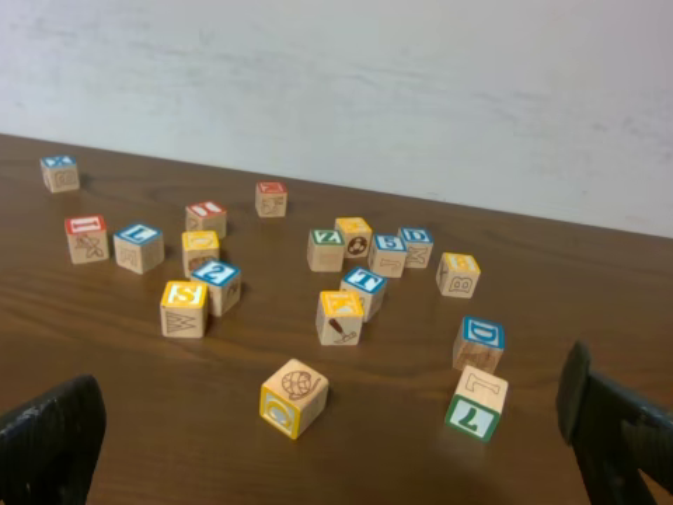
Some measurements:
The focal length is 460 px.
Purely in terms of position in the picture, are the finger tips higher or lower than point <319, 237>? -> Lower
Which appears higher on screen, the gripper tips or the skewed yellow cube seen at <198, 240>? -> The skewed yellow cube seen at <198, 240>
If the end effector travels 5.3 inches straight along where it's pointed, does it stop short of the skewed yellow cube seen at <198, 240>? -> Yes
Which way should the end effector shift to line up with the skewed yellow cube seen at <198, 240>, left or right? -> Left
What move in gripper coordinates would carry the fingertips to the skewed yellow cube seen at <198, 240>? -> 4.5 inches to the left, 3.3 inches down, 11.4 inches forward
